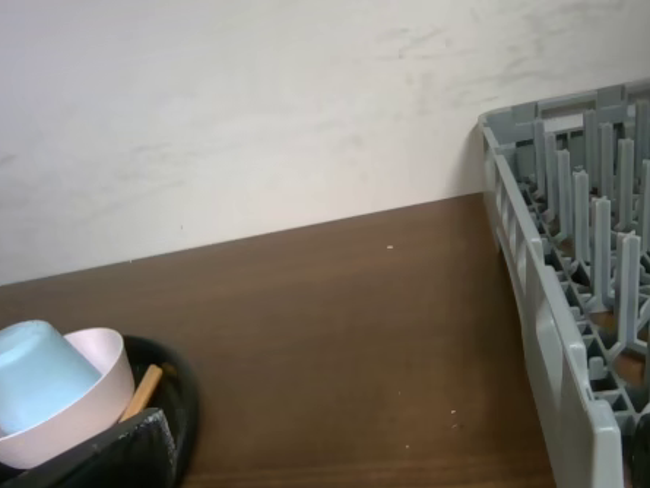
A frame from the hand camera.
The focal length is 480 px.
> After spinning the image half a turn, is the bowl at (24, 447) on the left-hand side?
No.
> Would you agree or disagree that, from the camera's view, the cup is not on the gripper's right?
Agree.
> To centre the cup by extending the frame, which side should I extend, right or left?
Left.
